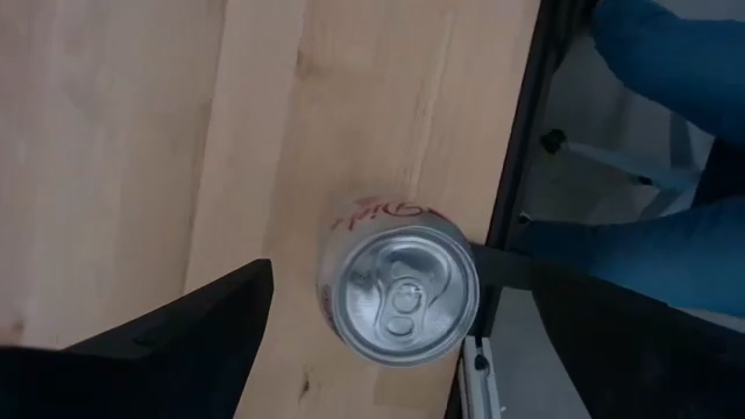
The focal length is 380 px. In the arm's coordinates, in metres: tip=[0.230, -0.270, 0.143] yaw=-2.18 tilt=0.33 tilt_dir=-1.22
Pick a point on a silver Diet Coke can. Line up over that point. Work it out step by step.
Silver Diet Coke can: pixel (398, 291)
Going straight down, the gripper lands at: (384, 256)
Error right in the image: about 0.006 m
Error up in the image: about -0.013 m
Image right, in the arm's axes = (cos(yaw), sin(yaw)) = (cos(-2.18), sin(-2.18)) = (-0.572, -0.820)
Image up, in the arm's axes = (-sin(yaw), cos(yaw)) = (0.820, -0.572)
Move = error right * image right + error up * image up = 0.006 * (-0.572, -0.820) + (-0.013) * (0.820, -0.572) = (-0.014, 0.003) m
New position = tip + move = (0.230, -0.270) + (-0.014, 0.003) = (0.216, -0.267) m
Length of the move = sqrt((-0.014)^2 + 0.003^2) = 0.014 m
Lined up already (within 0.02 m)? 0.014 < 0.02, so yes
